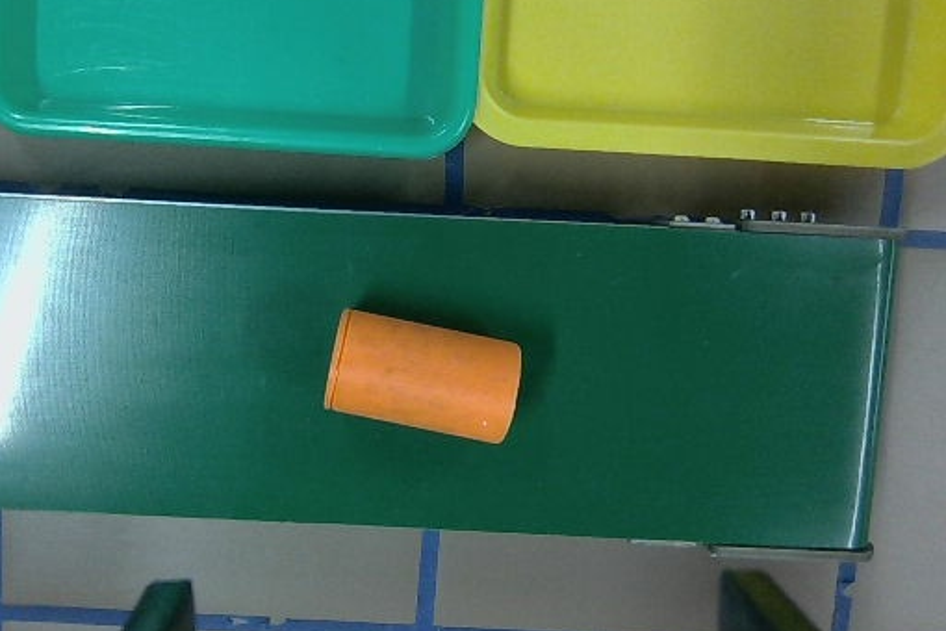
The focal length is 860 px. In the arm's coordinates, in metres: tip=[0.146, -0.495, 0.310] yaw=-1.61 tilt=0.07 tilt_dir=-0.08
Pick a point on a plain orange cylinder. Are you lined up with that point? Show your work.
Plain orange cylinder: at (397, 372)
Where the gripper would land: (415, 396)
Gap right in the picture: about -0.008 m
Gap up in the picture: about 0.011 m
Picture right, in the arm's axes = (cos(yaw), sin(yaw)) = (cos(-1.61), sin(-1.61)) = (-0.039, -0.999)
Picture up, in the arm's axes = (-sin(yaw), cos(yaw)) = (0.999, -0.039)
Move = gap right * picture right + gap up * picture up = -0.008 * (-0.039, -0.999) + 0.011 * (0.999, -0.039) = (0.011, 0.008) m
Target = tip + move = (0.146, -0.495) + (0.011, 0.008) = (0.157, -0.487) m
Distance to move = sqrt(0.011^2 + 0.008^2) = 0.014 m
Lined up (within 0.02 m)? 0.014 < 0.02, so yes
